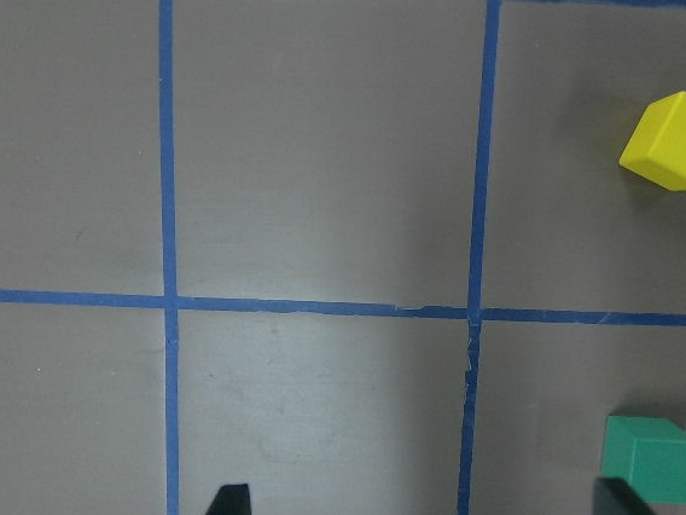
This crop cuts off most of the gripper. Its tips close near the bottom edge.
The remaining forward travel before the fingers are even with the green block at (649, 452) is 0.244 meters.
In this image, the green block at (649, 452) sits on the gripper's right.
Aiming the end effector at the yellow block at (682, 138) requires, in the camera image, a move up.
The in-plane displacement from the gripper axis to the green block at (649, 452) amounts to 0.188 meters right and 0.088 meters down.
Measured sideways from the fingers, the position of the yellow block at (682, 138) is 0.196 meters right.
